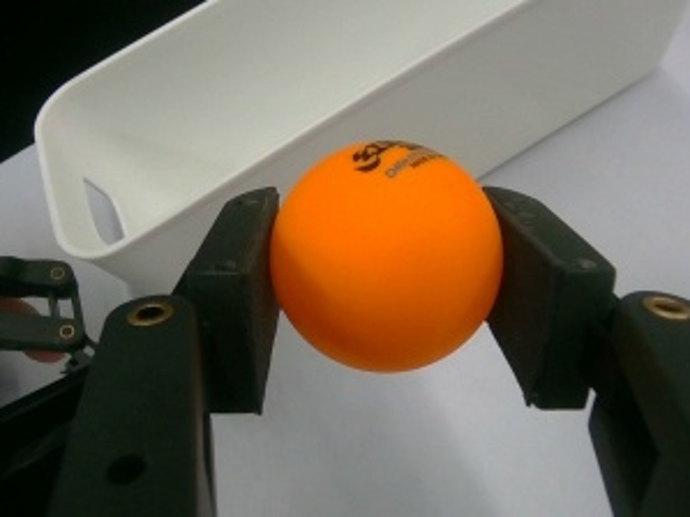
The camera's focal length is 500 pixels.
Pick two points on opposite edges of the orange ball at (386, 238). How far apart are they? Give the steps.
Actual size: about 4.1 cm
Edges: (386, 141), (386, 370)
Size in pixels = 370 - 141 = 229 px
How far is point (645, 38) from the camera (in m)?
0.219
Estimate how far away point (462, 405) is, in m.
0.200
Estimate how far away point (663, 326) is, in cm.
6.7
